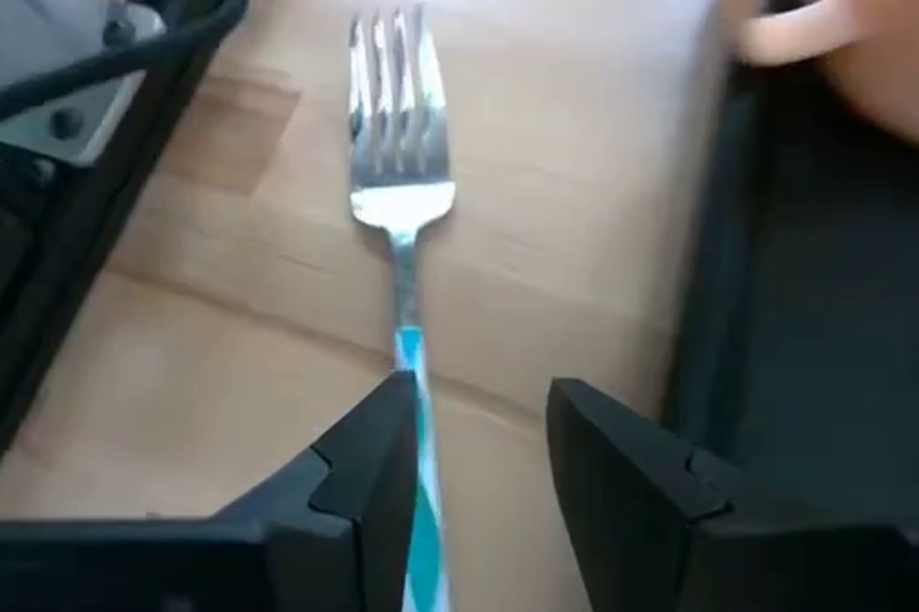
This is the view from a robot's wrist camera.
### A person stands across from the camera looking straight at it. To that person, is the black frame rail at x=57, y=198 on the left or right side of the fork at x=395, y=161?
right

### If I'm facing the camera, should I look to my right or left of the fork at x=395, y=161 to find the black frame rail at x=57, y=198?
right

